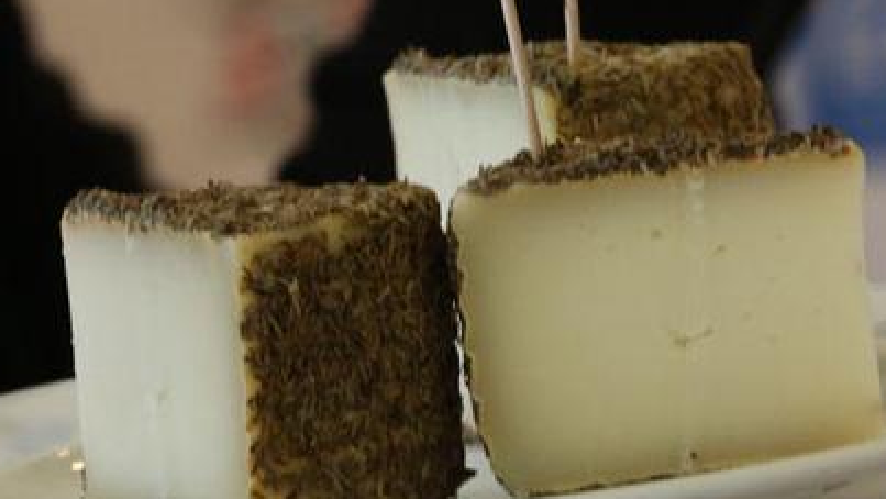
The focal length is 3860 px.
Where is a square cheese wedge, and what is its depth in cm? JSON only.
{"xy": [667, 306], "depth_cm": 60.1}
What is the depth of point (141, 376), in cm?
61.8
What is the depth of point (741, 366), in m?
0.601
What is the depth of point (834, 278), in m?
0.608
